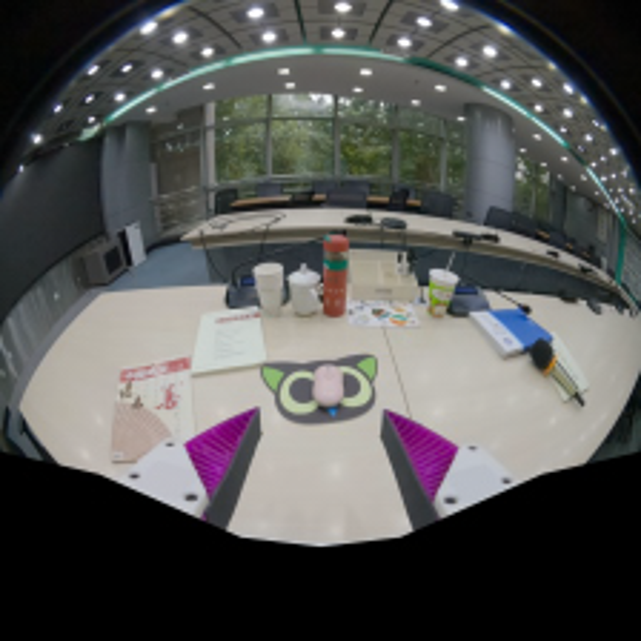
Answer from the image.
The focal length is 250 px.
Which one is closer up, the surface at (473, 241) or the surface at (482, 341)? surface at (482, 341)
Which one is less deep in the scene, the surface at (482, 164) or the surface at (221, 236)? surface at (221, 236)
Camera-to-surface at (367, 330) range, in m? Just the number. 0.65
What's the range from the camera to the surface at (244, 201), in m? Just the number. 3.38
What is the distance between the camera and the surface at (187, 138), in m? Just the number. 3.50
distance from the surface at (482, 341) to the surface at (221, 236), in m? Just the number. 1.79
